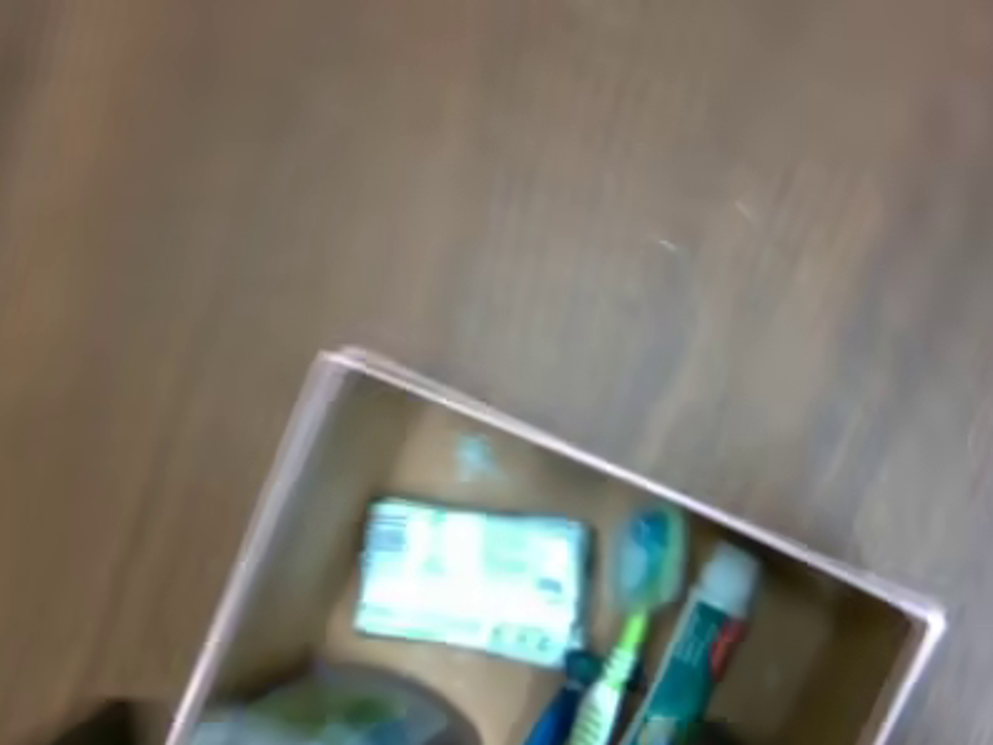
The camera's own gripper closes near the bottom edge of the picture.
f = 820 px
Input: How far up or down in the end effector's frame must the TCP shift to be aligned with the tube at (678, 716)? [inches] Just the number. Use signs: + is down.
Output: 5.8
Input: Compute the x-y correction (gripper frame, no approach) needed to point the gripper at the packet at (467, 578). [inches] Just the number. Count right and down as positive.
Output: [0.9, 4.4]
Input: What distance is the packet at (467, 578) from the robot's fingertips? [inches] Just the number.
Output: 8.8
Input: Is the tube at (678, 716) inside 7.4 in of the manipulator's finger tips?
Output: Nope
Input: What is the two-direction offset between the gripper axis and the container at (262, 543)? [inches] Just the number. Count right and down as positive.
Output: [-1.9, 2.8]
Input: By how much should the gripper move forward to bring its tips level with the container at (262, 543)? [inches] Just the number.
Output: 6.2
